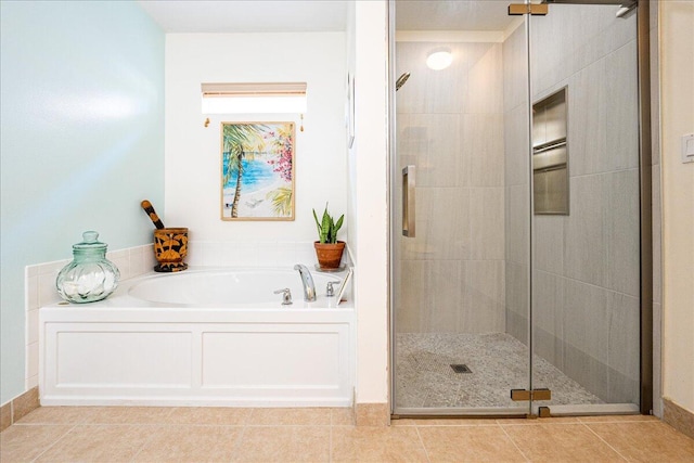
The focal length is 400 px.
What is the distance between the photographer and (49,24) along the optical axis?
2.00 metres

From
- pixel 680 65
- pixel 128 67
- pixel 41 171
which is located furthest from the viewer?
pixel 128 67

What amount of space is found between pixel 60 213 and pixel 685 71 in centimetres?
299

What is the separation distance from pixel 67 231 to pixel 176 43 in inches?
74.2

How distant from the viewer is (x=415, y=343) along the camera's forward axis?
5.78ft

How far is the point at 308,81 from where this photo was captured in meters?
3.26

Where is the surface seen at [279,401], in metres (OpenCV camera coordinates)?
(-0.32, 0.82, 1.91)

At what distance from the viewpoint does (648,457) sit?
1480 mm

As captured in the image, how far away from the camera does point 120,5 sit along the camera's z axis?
261 cm

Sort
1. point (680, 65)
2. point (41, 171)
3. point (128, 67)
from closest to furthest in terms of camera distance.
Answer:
point (680, 65) < point (41, 171) < point (128, 67)

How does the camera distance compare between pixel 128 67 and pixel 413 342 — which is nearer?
pixel 413 342

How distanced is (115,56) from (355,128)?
72.2 inches

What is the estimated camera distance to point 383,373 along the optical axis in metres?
1.72

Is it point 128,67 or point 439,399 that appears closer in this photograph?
point 439,399

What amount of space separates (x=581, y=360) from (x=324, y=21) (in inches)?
111

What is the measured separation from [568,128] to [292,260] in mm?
2193

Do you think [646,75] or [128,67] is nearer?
[646,75]

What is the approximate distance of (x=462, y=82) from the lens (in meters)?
1.74

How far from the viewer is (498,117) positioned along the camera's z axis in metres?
1.76

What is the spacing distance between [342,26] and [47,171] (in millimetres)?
2280

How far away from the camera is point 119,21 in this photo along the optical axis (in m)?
2.61

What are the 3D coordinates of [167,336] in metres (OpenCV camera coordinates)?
(-0.87, 0.51, 1.92)

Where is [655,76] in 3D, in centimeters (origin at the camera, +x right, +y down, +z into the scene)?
(136, -69, 176)
